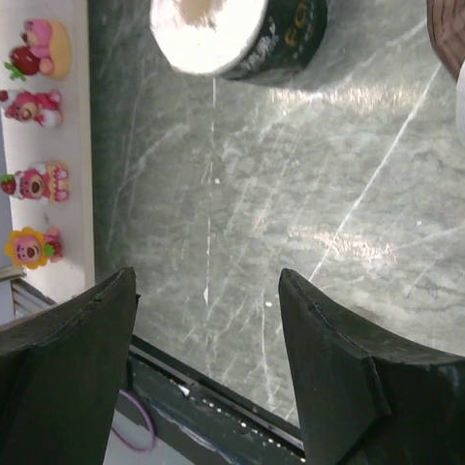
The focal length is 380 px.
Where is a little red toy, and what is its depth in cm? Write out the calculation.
Position in the image: (22, 106)
Edge pixels: (3, 108), (59, 108)
Size in the image = 59 - 3 = 56 px
Actual size ≈ 6.1 cm
Depth = focal length * actual size / size in the image = 380 * 6.1 / 56 = 41.4 cm
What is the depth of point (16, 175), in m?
0.44
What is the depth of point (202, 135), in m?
0.41
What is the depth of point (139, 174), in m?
0.49
